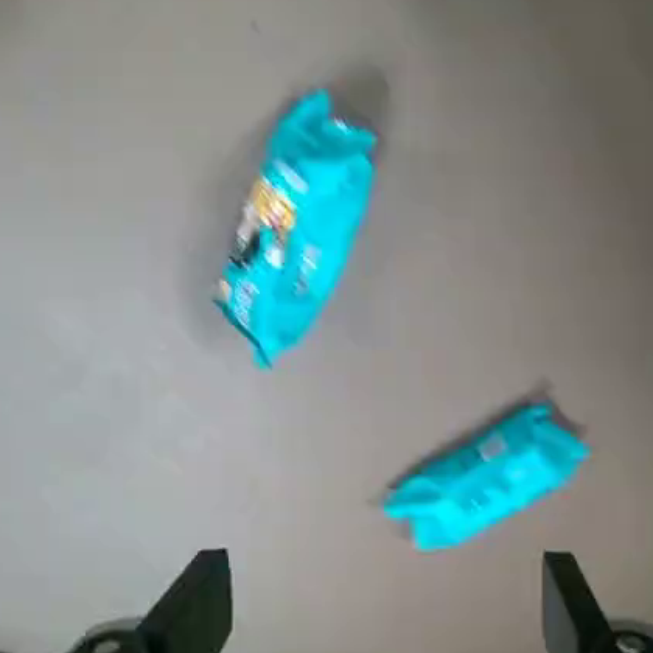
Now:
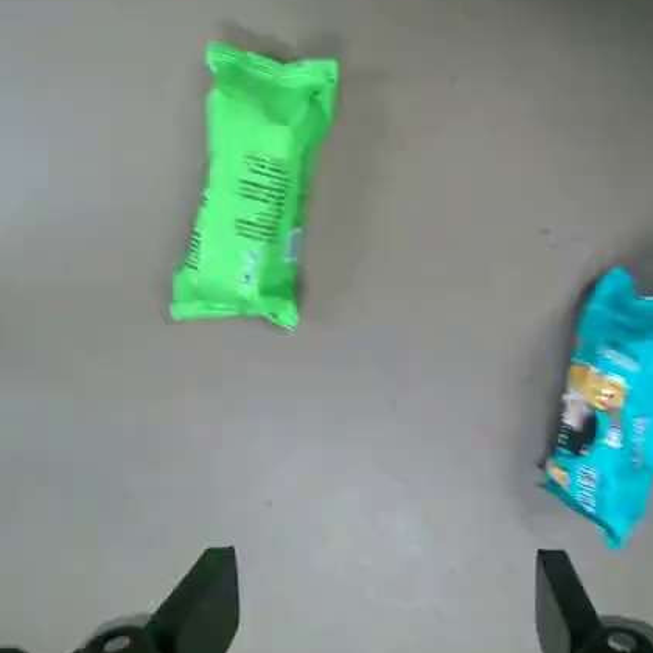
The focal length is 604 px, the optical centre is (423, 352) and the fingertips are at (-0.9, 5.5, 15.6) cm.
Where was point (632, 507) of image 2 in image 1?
[286, 331]
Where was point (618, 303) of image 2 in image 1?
[311, 126]
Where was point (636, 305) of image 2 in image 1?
[325, 129]
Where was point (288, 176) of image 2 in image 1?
out of view
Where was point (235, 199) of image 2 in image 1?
out of view
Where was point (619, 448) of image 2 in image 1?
[280, 269]
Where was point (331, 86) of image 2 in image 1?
out of view
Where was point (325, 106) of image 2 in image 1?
out of view
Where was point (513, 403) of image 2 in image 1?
[198, 210]
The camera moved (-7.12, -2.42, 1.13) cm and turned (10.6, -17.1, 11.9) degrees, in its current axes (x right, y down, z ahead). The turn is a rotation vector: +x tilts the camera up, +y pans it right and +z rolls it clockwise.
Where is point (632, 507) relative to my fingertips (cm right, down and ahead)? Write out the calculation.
In image 1: (286, 331)
Lens distortion: small
With the camera's turn undone = (286, 331) rotated by (-10.6, 17.1, -11.9) degrees = (478, 453)
Parallax in x = 478 - 632 = -154 px
Pixels from centre = 478 - 423 = 55 px
Depth = (focal length · move right - pixels from centre · move ahead) / parallax = (604 · (-7.12) - 55 · 1.13) / (-154) = (-4300.48 - 62.15) / (-154) = -4362.63 / (-154) = 28.3 cm
Right of the camera = (x - centre x) · depth / focal length = (632 - 423) · 28.3 / 604 = 9.8 cm
Down from the camera = (y - centre y) · depth / focal length = (507 - 352) · 28.3 / 604 = 7.3 cm
Offset = (right, down, depth) - fingertips = (9.8, 7.3, 28.3) - (-0.9, 5.5, 15.6) = (10.7, 1.8, 12.7) cm
Between the fingers? no
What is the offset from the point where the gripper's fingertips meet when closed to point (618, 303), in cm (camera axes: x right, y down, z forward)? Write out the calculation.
In image 1: (311, 126)
Lens distortion: small
With the camera's turn undone = (311, 126) rotated by (-10.6, 17.1, -11.9) degrees = (463, 257)
Parallax in x = 463 - 618 = -155 px
Pixels from centre = 463 - 423 = 40 px
Depth = (focal length · move right - pixels from centre · move ahead) / parallax = (604 · (-7.12) - 40 · 1.13) / (-155) = (-4300.48 - 45.2) / (-155) = -4345.68 / (-155) = 28.0 cm
Right of the camera = (x - centre x) · depth / focal length = (618 - 423) · 28.0 / 604 = 9.0 cm
Down from the camera = (y - centre y) · depth / focal length = (303 - 352) · 28.0 / 604 = -2.3 cm
Offset = (right, down, depth) - fingertips = (9.0, -2.3, 28.0) - (-0.9, 5.5, 15.6) = (9.9, -7.8, 12.4) cm
Between the fingers? no
